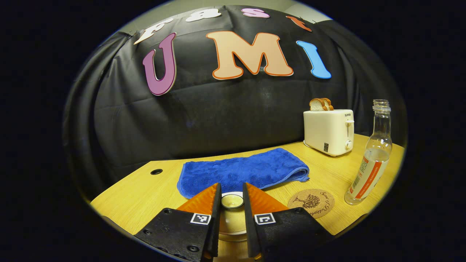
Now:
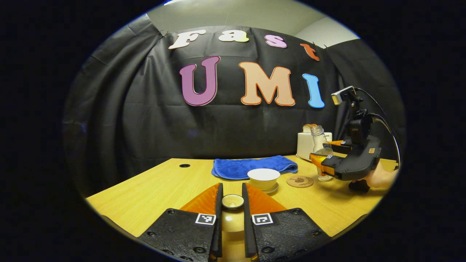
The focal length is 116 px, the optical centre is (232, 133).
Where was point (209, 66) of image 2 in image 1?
[166, 45]
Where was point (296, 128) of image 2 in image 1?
[300, 105]
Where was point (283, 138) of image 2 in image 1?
[284, 120]
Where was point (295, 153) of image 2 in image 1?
[302, 139]
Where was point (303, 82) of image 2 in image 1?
[299, 49]
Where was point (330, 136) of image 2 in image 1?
[351, 115]
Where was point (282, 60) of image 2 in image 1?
[266, 28]
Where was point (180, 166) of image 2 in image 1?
[151, 172]
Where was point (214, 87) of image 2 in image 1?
[173, 66]
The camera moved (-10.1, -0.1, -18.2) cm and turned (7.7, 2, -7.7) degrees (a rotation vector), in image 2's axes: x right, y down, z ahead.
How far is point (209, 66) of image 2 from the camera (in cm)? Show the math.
Match in image 1: (166, 45)
Lens distortion: too large to triangulate
Estimated depth ≈ 50.0 cm
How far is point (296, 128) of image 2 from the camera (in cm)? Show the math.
Match in image 1: (300, 105)
Lens distortion: too large to triangulate
Estimated depth ≈ 64.5 cm
